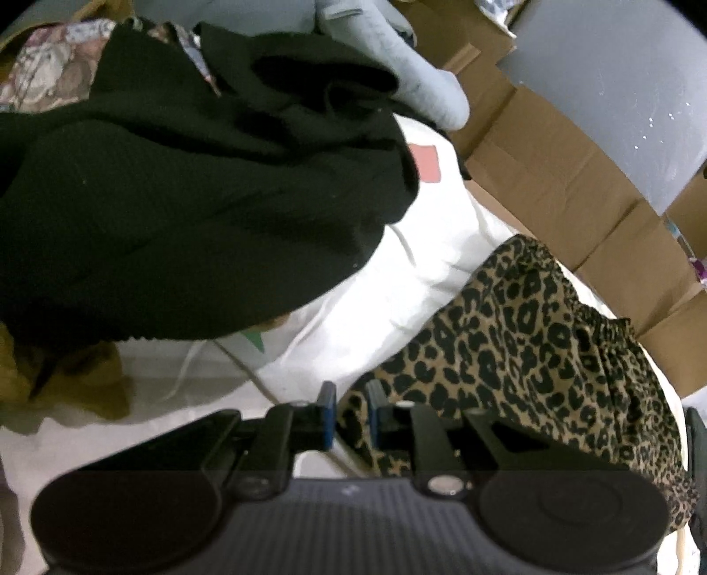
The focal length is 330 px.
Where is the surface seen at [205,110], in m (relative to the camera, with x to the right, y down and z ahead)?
(-0.066, -0.091, 0.117)

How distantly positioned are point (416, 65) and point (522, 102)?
9.87 inches

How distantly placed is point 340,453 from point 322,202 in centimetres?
12.6

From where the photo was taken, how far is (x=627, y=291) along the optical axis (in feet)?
1.501

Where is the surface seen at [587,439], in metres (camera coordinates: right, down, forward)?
(0.234, 0.128, 0.243)

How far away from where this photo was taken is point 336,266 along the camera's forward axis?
14.8cm

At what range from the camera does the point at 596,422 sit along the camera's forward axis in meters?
0.249

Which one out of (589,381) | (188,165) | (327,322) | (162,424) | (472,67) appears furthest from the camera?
(472,67)

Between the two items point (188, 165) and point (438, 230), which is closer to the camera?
point (188, 165)

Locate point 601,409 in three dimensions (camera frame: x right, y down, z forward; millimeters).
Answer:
(269, 106, 262)

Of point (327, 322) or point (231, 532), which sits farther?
point (327, 322)

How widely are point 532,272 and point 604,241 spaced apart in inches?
12.86

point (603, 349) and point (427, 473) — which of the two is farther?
point (603, 349)

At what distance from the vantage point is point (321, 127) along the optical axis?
0.480 ft

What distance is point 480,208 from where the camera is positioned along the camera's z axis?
0.409 metres

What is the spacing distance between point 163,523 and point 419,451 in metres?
0.059

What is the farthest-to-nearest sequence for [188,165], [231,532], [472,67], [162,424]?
[472,67], [162,424], [188,165], [231,532]

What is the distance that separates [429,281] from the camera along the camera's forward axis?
0.920ft

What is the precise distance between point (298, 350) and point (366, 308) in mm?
67

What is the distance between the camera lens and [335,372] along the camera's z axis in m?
0.197

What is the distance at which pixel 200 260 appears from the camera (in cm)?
10.3

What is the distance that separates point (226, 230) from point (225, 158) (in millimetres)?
39

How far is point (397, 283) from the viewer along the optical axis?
0.866 ft
